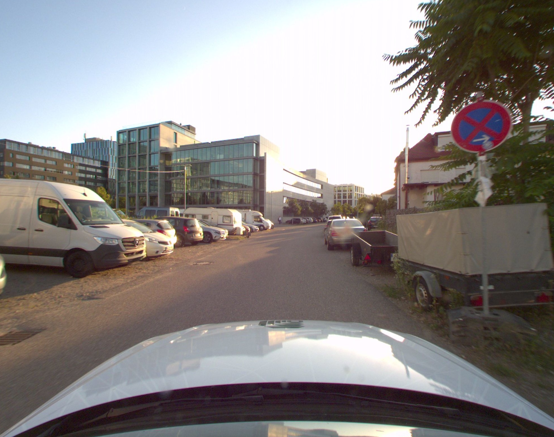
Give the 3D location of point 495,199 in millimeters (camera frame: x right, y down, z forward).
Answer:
(4130, -353, 5174)

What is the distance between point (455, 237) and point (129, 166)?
83435mm

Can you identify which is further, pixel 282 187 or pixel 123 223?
pixel 282 187

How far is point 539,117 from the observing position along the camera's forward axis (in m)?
3.78

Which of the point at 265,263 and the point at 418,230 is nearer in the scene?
the point at 418,230

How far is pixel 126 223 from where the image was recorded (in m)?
8.70

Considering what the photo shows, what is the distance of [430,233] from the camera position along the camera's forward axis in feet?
14.4

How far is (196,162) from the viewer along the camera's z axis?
213ft

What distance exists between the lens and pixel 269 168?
5909 cm

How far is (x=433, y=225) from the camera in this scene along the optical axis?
13.9 feet

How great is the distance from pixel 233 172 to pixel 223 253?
50.6 metres

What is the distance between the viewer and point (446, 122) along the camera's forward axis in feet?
10.9

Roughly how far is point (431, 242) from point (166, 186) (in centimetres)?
7480

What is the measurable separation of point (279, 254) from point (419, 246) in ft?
25.0

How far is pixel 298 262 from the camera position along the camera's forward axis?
949 centimetres

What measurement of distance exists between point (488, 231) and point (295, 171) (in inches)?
2993

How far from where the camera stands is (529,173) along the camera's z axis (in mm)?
4721

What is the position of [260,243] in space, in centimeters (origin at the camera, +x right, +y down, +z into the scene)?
(-114, 160, 1796)

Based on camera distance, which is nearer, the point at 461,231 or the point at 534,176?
the point at 461,231

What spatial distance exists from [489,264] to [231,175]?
59.9m

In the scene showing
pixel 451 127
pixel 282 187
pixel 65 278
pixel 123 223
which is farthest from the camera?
pixel 282 187

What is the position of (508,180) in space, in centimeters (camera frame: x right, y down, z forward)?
(388, -63, 458)

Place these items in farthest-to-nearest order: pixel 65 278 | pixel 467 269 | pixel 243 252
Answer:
pixel 243 252
pixel 65 278
pixel 467 269
